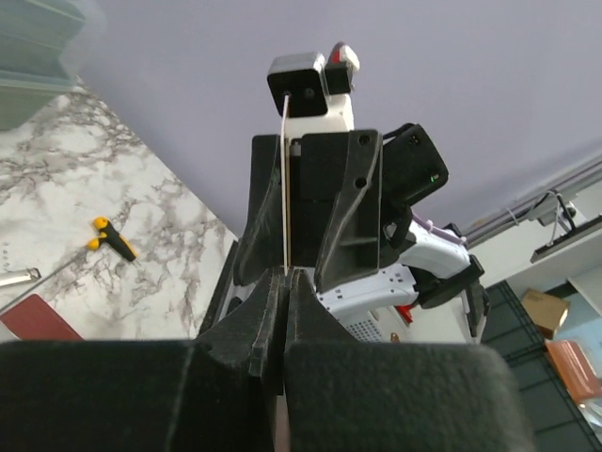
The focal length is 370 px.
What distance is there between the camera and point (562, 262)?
7.141ft

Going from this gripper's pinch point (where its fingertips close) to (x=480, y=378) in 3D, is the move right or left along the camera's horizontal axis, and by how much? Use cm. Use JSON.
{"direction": "right", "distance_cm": 2.2}

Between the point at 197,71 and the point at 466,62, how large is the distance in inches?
19.38

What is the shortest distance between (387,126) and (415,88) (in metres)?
0.085

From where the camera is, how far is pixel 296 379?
0.032 meters

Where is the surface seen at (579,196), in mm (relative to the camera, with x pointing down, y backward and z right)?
(-69, -740, 560)

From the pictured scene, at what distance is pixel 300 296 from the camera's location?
0.109 metres

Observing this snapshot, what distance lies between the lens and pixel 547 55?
25.39 inches

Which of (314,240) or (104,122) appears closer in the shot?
(314,240)

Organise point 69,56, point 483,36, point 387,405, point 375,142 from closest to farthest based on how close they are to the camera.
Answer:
point 387,405, point 375,142, point 69,56, point 483,36

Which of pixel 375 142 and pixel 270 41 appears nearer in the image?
pixel 375 142

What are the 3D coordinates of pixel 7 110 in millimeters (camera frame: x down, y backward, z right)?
(-145, -440, -359)

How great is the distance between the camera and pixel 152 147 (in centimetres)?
75.8

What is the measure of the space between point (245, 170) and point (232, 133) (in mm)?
83

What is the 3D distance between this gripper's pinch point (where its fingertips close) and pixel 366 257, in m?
0.118

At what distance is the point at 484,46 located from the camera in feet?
2.106

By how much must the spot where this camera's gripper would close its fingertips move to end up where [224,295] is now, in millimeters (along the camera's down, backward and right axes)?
(102, -544, -143)

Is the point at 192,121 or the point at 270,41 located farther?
the point at 192,121

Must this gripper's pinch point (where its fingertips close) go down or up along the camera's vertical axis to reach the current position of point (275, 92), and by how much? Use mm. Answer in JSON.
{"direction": "up", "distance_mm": 124}

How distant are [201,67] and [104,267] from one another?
1.328 feet

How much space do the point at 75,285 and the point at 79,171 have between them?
0.196m

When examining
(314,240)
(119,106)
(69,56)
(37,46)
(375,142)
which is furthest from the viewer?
(119,106)

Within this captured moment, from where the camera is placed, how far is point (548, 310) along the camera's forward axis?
85.40 inches

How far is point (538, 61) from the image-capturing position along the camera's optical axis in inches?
25.63

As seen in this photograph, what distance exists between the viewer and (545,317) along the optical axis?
216.2cm

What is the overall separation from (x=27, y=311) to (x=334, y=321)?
1.338 feet

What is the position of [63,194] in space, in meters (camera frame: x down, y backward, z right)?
(-0.051, -0.511, -0.337)
